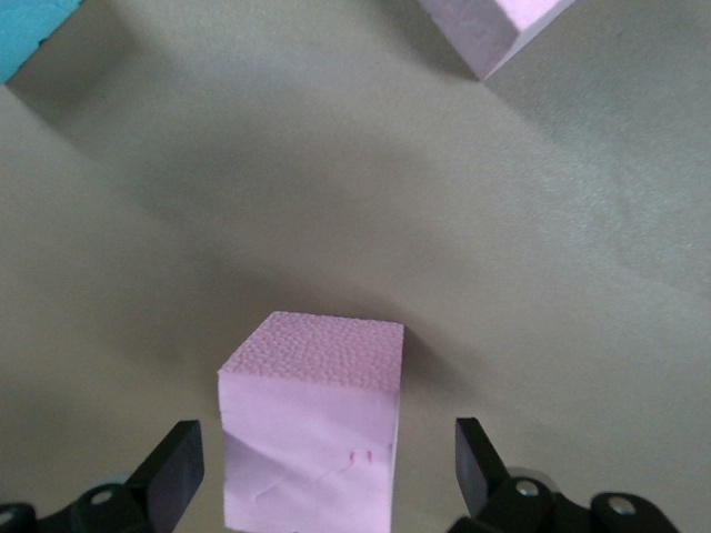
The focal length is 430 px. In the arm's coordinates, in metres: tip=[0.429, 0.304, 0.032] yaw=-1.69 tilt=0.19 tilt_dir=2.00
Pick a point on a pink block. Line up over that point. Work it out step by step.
Pink block: at (312, 439)
Where the gripper would land: (329, 424)
Gap right in the picture ≈ 0.000 m
Gap up in the picture ≈ 0.011 m (as if seen from straight overhead; perspective puts the point's pixel below the landing spot)
Picture right, in the arm's axes = (cos(yaw), sin(yaw)) = (cos(-1.69), sin(-1.69)) = (-0.119, -0.993)
Picture up, in the arm's axes = (-sin(yaw), cos(yaw)) = (0.993, -0.119)
Move = gap right * picture right + gap up * picture up = 0.000 * (-0.119, -0.993) + 0.011 * (0.993, -0.119) = (0.011, -0.001) m
New position = tip + move = (0.429, 0.304) + (0.011, -0.001) = (0.440, 0.303) m
Length of the move = sqrt(0.011^2 + (-0.001)^2) = 0.011 m
Lined up before moving (within 0.02 m)? 0.011 < 0.02, so yes
